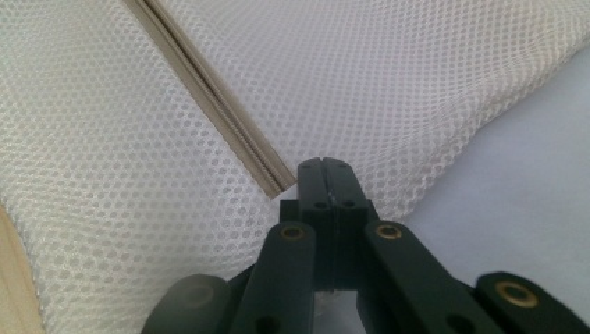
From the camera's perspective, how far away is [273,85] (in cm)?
12.5

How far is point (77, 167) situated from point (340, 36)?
0.131m

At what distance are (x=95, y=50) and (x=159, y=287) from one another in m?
0.114

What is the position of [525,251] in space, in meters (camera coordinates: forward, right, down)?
(0.106, 0.082, 0.030)

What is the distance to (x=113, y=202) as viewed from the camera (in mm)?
92

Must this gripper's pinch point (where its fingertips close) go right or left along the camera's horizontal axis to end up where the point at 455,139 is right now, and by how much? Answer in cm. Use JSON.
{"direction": "right", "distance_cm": 4.6}

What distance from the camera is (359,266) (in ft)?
0.244

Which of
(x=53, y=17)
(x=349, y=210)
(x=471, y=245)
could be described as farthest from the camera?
(x=53, y=17)

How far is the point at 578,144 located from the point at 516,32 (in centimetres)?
5.8

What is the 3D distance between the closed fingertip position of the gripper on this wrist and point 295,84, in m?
0.045

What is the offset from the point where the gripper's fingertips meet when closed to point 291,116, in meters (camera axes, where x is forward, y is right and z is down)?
(0.002, -0.010, -0.026)

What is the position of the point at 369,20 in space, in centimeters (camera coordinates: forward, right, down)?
(16.4, 4.1, -8.0)

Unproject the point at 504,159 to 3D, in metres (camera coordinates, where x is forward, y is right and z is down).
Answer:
(0.129, 0.090, -0.003)

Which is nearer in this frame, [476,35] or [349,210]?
[349,210]

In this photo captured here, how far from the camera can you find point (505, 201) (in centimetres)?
11.9

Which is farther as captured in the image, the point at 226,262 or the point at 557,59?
the point at 557,59

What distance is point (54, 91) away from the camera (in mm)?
120

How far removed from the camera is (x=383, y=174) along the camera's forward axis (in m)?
0.095

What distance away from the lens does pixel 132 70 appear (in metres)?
0.127

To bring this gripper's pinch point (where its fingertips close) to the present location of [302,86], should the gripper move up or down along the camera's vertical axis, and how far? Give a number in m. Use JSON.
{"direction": "up", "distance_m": 0.040}

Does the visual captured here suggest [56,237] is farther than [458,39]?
No

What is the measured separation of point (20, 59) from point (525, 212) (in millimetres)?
223

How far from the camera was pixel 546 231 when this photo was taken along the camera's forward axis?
0.111 m

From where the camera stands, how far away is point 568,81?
15.1 centimetres

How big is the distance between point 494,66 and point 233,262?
5.45 inches

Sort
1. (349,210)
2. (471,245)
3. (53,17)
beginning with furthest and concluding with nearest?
(53,17), (471,245), (349,210)
